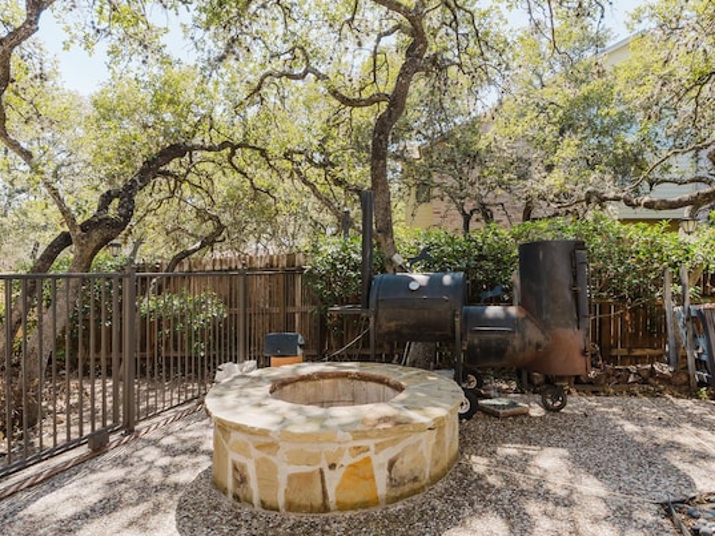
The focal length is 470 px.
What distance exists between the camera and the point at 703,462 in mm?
3316

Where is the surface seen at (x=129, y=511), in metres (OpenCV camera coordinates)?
(-1.33, 1.43, 2.81)

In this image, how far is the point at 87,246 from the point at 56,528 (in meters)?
4.93

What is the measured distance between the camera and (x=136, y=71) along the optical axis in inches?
282

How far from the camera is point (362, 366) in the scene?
175 inches

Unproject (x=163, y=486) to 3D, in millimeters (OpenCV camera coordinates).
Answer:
(-1278, 1441, 3145)

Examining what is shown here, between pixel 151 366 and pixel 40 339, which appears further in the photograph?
pixel 151 366

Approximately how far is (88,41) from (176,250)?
7484mm

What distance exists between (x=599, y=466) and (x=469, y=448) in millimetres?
925

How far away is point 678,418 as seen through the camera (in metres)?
4.42

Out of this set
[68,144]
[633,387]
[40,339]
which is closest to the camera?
[40,339]

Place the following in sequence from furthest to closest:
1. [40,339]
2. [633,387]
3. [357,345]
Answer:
[357,345], [633,387], [40,339]

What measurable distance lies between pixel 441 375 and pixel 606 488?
5.59 ft

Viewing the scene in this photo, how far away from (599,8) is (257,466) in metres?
5.87

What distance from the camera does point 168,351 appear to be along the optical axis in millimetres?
7546

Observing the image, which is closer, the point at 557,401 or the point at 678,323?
the point at 557,401

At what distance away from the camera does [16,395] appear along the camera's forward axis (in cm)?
522

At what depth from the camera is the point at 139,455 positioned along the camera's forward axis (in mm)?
3740

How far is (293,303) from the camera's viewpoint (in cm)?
708

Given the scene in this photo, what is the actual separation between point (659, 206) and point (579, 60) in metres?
9.62

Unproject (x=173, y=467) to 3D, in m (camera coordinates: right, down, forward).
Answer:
(-1.33, 1.45, 3.46)

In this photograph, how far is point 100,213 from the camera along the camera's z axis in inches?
267
